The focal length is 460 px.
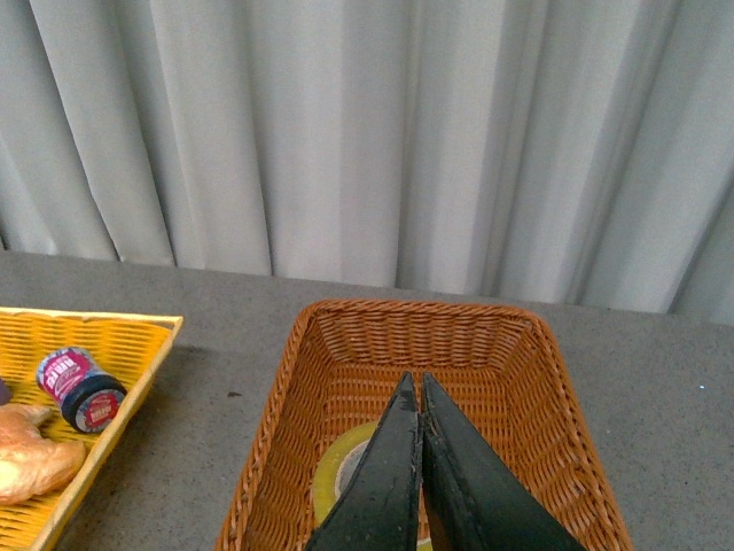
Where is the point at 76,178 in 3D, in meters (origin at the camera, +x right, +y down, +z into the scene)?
(-0.370, -0.131, 0.575)

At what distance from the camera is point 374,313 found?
0.460m

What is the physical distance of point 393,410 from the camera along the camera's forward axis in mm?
83

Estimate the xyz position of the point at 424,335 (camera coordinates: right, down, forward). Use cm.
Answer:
(5.8, 5.5, 46.2)

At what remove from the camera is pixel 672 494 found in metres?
0.366

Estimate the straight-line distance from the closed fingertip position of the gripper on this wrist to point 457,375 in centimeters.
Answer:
37.2

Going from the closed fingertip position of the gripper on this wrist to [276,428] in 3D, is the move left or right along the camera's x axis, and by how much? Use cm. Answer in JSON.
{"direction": "left", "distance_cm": 7.6}

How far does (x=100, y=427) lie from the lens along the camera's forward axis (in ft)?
1.276

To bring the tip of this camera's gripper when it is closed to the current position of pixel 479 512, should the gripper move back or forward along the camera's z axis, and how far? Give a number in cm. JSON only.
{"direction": "back", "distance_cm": 3.8}

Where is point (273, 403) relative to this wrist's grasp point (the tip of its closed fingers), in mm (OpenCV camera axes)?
(-81, 73, 255)

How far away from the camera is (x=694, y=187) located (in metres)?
0.486

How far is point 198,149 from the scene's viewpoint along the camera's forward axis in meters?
0.517

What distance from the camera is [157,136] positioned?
551 mm

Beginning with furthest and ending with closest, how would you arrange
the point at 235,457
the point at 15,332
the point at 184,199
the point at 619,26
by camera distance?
the point at 184,199
the point at 15,332
the point at 619,26
the point at 235,457

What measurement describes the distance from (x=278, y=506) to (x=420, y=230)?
0.375 metres

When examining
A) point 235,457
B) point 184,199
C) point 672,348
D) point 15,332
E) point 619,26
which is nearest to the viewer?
point 235,457

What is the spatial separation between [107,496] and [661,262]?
617 mm

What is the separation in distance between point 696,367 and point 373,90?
1.496ft

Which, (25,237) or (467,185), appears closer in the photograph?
(467,185)

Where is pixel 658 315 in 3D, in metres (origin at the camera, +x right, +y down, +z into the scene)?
(0.367, 0.043, 0.571)

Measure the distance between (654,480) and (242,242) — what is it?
1.675ft

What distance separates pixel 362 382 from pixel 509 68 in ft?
1.153

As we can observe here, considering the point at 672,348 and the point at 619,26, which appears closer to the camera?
the point at 619,26

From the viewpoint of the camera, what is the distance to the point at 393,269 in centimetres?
61.0

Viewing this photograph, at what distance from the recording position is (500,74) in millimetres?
459

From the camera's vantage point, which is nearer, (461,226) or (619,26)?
(619,26)

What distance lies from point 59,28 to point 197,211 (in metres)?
0.226
